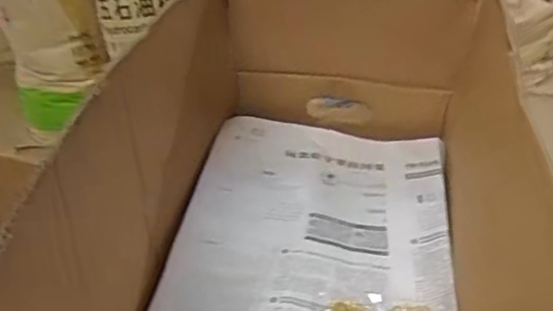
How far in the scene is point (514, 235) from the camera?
66.8cm

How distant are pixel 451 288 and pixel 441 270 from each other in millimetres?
34

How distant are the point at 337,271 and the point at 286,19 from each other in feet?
1.133

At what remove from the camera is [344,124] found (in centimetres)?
91.3

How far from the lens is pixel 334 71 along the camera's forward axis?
87.7 centimetres

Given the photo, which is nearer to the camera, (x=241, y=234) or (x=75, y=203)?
(x=75, y=203)

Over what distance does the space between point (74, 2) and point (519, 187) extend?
4.585ft

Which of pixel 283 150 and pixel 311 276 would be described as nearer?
pixel 311 276

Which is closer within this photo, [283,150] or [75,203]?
[75,203]

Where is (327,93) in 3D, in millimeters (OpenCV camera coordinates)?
(74, -89, 890)

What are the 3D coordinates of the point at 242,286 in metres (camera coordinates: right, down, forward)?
(-0.036, 0.141, 0.654)

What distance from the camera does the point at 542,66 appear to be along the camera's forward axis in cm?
202.6

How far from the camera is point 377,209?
29.51 inches

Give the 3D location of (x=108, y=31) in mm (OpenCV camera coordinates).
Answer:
(-432, -320, 1596)

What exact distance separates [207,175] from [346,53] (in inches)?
10.50

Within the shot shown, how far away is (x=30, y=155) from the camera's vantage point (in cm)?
186.3

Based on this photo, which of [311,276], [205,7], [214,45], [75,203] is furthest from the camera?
[214,45]

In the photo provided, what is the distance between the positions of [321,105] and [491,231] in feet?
1.057

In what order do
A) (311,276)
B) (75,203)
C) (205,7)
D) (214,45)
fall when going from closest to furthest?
(75,203)
(311,276)
(205,7)
(214,45)

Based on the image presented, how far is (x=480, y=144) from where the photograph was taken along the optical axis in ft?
2.582

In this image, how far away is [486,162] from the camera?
773mm

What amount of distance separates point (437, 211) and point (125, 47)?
1170 millimetres

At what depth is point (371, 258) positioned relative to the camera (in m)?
0.688
